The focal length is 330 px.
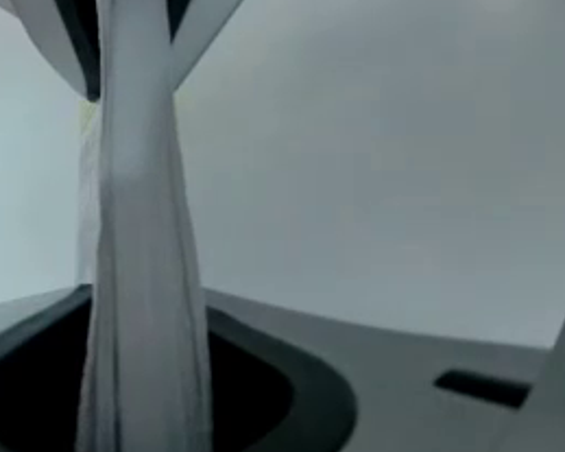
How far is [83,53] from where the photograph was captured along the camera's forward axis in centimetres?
8.8

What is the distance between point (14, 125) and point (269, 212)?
0.310 meters

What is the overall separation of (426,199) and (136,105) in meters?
0.125

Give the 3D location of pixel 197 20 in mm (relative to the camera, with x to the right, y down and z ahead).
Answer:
(-23, -67, 93)

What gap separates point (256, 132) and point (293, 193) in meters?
0.040

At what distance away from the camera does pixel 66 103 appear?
248mm

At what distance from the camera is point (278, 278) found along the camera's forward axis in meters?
0.162

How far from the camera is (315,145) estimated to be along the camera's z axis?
0.548 feet

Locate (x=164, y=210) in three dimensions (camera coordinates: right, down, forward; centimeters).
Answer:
(-3.4, -0.4, 9.4)

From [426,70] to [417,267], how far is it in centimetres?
8.9

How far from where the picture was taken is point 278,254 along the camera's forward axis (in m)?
0.163

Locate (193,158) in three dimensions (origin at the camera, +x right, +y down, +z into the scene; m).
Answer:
(-0.049, -0.038, 0.184)

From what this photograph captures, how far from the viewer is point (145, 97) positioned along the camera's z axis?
0.094 meters

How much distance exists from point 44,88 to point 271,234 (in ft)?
0.843

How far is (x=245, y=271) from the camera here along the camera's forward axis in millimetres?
165

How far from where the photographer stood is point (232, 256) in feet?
0.553

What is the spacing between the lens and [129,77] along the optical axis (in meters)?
0.092

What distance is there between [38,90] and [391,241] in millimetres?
311
